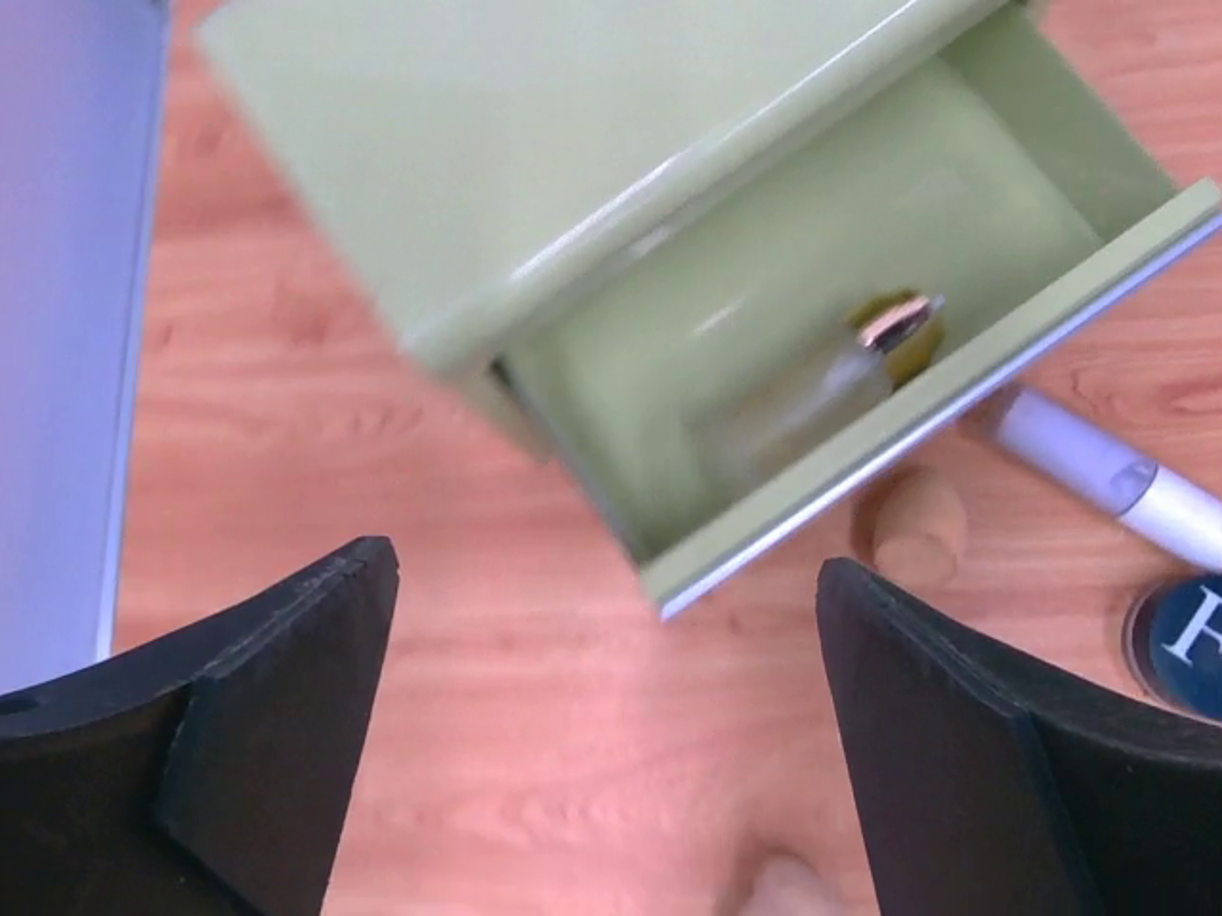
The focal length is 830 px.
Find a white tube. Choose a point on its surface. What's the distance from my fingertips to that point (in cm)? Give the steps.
Where the fingertips would meet: at (604, 569), depth ≈ 14.9 cm
White tube: at (1158, 504), depth ≈ 35.7 cm
Ahead = object depth − fingertip depth = 35.7 − 14.9 = 20.8 cm
Right of the fingertips ≈ 24.1 cm
Down from the fingertips ≈ -0.2 cm
Distance = √(ahead² + right² + down²) = √(20.8² + 24.1² + (-0.2)²) = 31.8 cm
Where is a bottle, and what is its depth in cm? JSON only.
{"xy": [764, 428], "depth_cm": 31.6}
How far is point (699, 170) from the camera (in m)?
0.262
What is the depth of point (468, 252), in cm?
26.0
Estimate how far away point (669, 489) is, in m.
0.342
